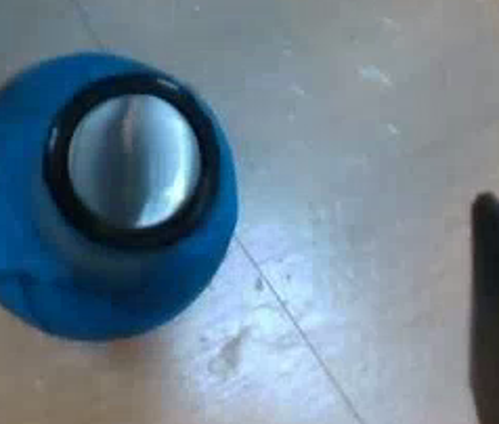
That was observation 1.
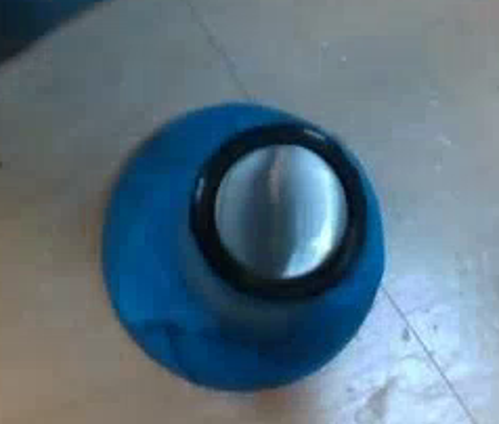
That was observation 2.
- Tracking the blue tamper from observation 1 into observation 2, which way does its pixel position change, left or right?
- right
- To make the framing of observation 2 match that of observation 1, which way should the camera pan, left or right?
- right
